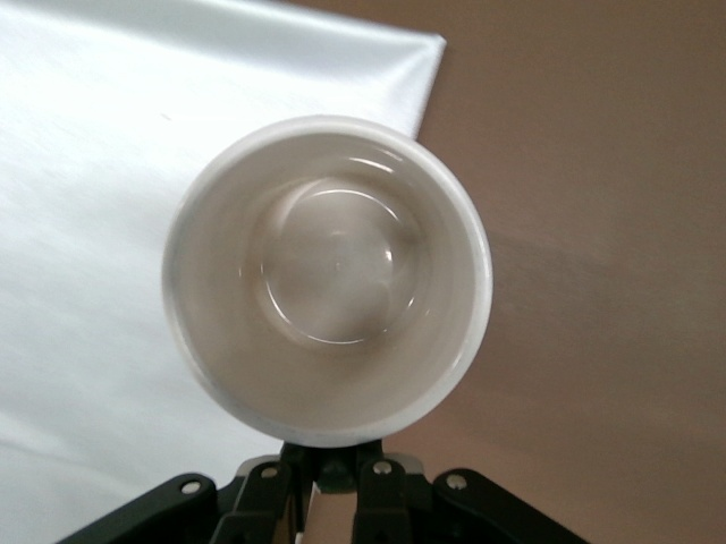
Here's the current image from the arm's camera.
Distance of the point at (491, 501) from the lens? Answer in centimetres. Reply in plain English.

Measured from the camera, the point at (491, 501) is 10.2 cm away.

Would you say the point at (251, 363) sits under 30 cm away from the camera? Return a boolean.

true

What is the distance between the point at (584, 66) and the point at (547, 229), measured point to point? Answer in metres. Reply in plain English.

The Euclidean distance from the point at (584, 66) to the point at (547, 229) measures 0.098 m.

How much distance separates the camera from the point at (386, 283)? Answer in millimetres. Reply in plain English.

Seen from the camera, the point at (386, 283) lies at a depth of 196 mm.

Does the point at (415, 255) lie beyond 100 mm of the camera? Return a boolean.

true

